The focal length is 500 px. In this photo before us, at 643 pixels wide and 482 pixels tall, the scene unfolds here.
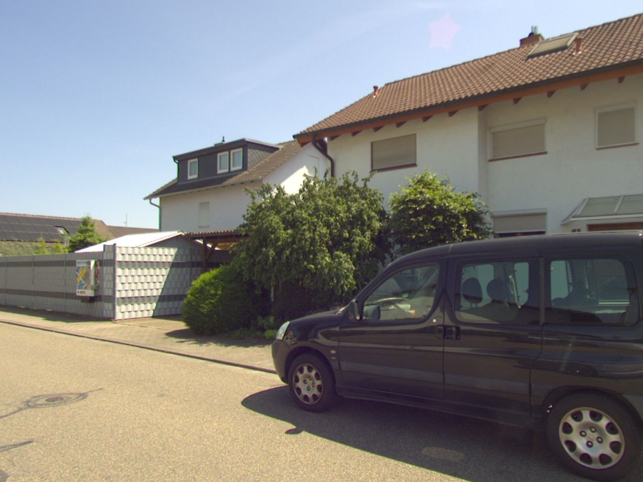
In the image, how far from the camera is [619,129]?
11134 millimetres

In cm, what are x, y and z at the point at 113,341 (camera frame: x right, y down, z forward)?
(-439, 207, 1037)

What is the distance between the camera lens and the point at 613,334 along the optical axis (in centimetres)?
334

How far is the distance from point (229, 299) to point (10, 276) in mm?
12721

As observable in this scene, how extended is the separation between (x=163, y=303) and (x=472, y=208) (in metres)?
9.52

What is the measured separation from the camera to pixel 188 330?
1186 cm

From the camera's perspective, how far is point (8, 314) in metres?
16.6

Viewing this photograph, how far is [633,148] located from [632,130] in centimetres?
41

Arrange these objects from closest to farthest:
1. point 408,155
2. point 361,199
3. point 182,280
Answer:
point 361,199 < point 408,155 < point 182,280

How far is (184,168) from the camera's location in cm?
2984

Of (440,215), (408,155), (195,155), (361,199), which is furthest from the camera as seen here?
(195,155)

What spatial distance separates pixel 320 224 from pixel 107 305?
24.7 feet

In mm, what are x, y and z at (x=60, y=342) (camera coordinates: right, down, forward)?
(-5498, 2079, 10349)

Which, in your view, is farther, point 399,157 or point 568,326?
point 399,157

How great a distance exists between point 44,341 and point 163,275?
450 centimetres

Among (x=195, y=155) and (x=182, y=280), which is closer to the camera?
(x=182, y=280)

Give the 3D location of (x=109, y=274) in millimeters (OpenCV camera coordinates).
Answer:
(-5945, 911, 13867)

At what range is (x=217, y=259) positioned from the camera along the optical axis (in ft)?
54.4

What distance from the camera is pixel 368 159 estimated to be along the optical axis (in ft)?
47.5

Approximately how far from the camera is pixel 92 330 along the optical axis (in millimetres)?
12064

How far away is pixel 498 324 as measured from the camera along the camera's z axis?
12.7 feet

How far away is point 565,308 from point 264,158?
24.7 m

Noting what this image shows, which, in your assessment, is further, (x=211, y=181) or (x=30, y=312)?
(x=211, y=181)
